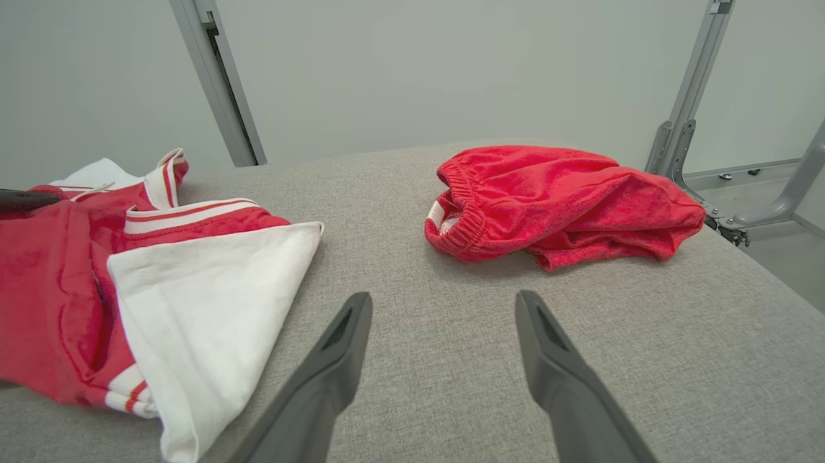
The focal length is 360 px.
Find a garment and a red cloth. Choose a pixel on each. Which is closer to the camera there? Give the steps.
Garment: pixel (137, 286), depth ≈ 17.4 cm
Red cloth: pixel (550, 202), depth ≈ 21.2 cm
Comparison: 17.4 < 21.2
Closer: garment
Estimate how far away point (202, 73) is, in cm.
57.2
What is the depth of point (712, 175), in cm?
104.1
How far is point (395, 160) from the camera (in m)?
0.400
